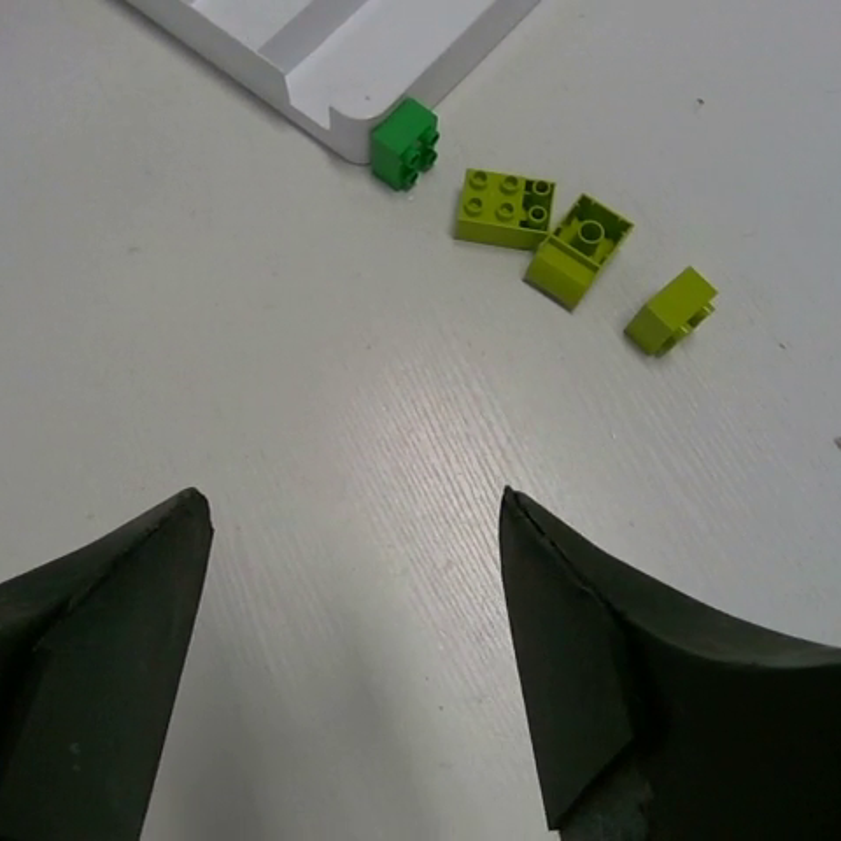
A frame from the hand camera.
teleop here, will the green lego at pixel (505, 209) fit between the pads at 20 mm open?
no
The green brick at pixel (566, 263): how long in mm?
approx. 53 mm
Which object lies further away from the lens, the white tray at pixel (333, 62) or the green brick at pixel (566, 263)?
the white tray
